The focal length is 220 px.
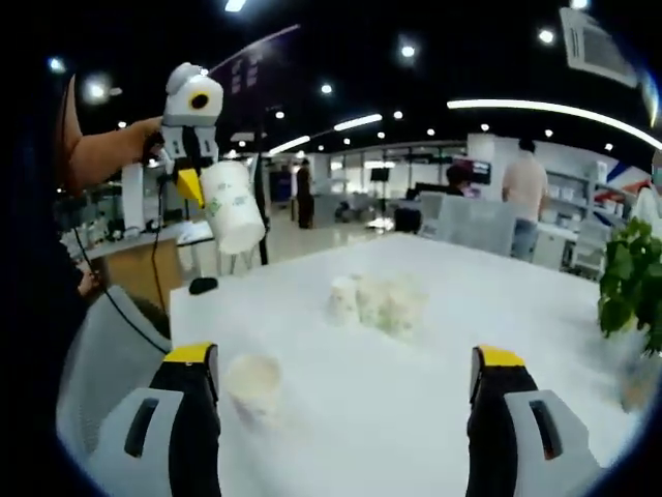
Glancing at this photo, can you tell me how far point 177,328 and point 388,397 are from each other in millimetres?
448

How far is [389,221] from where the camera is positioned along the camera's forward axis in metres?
5.321

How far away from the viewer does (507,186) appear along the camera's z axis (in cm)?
168.0

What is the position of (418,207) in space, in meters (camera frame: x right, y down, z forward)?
(1.598, -0.914, 4.274)

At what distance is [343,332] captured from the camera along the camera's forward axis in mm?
408

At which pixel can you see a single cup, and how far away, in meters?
(253, 385), 0.187 meters

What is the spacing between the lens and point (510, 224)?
83.6cm

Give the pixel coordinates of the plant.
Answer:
[631,280]

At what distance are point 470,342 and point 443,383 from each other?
0.129 metres

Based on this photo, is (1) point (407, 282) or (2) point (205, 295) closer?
(1) point (407, 282)

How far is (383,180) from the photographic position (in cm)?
470.3

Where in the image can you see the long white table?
(434, 425)

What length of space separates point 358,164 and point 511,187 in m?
4.492

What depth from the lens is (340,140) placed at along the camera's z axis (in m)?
5.462

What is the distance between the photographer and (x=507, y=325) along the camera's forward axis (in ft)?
1.218

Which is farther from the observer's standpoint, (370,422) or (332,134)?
(332,134)

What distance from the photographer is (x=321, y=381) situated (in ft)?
0.942

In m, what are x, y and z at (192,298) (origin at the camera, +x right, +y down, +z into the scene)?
(-0.413, 0.131, 0.502)

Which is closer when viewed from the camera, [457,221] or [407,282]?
[407,282]

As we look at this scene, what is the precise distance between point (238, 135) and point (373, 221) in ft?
14.151
